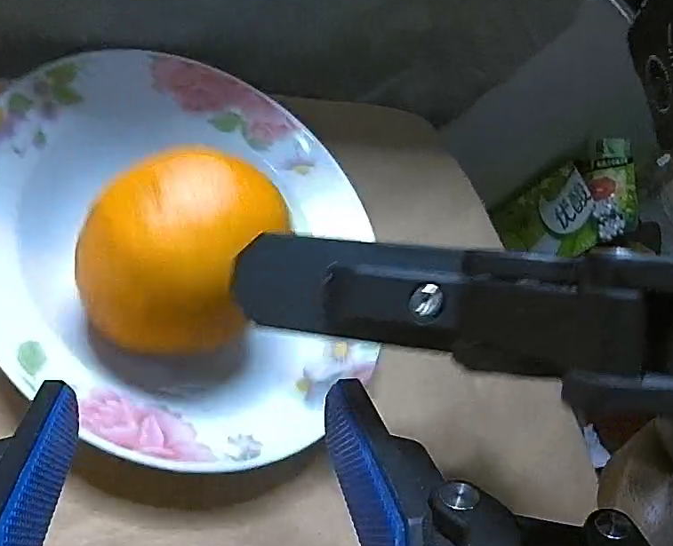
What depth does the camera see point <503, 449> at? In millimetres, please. Maybe 309 millimetres.
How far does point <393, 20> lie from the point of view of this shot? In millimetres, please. Approximately 279 millimetres.
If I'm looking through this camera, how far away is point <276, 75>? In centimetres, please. Looks like 28.3 centimetres.
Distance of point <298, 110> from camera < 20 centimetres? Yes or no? No.
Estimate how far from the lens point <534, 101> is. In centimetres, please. 48.0 centimetres, roughly.
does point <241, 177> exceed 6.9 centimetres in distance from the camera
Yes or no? Yes.
